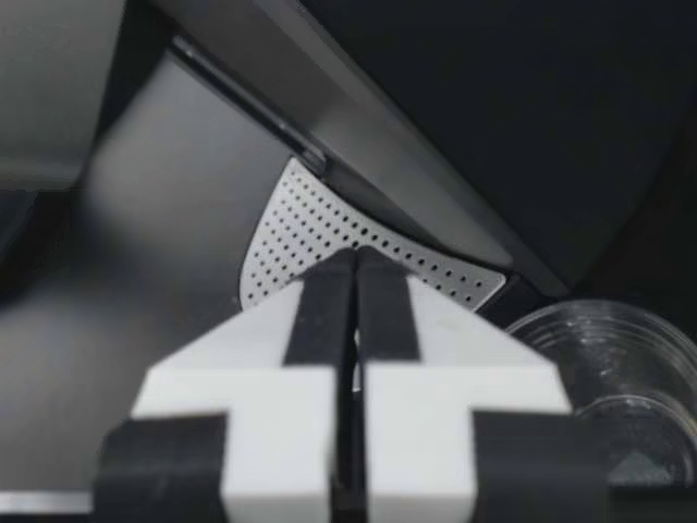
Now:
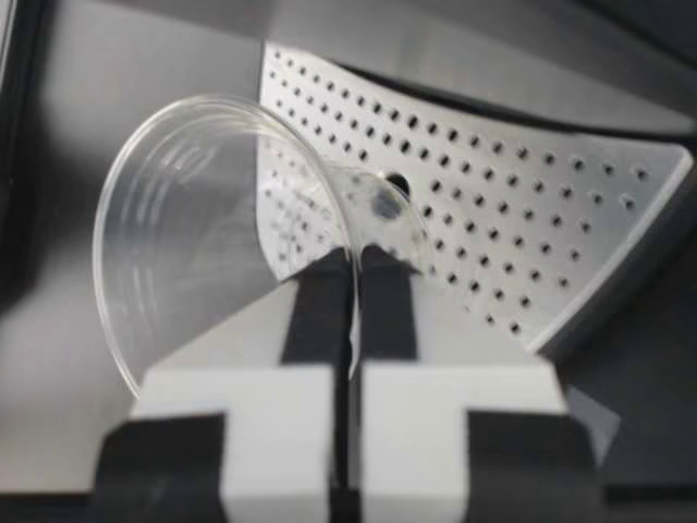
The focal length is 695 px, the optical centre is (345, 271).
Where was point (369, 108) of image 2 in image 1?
[340, 218]
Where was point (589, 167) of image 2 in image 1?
[454, 276]
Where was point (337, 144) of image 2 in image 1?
[313, 235]
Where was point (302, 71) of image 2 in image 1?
[305, 188]
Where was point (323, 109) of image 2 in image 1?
[311, 214]
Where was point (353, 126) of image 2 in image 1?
[326, 228]
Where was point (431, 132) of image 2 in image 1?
[373, 241]
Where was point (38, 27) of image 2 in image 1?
[112, 116]
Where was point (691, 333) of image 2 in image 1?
hidden
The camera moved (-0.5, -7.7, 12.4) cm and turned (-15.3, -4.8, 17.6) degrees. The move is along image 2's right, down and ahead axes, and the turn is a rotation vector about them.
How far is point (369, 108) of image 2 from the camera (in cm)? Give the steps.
In image 1: (340, 218)
Lens distortion: small
With the camera's turn undone = (340, 218) rotated by (15.3, 4.8, -17.6) degrees = (353, 20)
Shift in y = 20 − 108 = -88 px
Pixels from centre = 20 − 271 = -251 px
Depth = (focal length × move down − pixels from centre × move ahead) ÷ shift = (695 × (-7.7) − (-251) × 12.4) ÷ (-88) = (-5351.5 − (-3112.4)) ÷ (-88) = -2239.1 ÷ (-88) = 25.4 cm
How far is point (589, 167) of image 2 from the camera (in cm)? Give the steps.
In image 1: (454, 276)
Lens distortion: small
With the camera's turn undone = (454, 276) rotated by (15.3, 4.8, -17.6) degrees = (486, 42)
Shift in y = 42 − 167 = -125 px
Pixels from centre = 42 − 271 = -229 px
Depth = (focal length × move down − pixels from centre × move ahead) ÷ shift = (695 × (-7.7) − (-229) × 12.4) ÷ (-125) = (-5351.5 − (-2839.6)) ÷ (-125) = -2511.9 ÷ (-125) = 20.1 cm
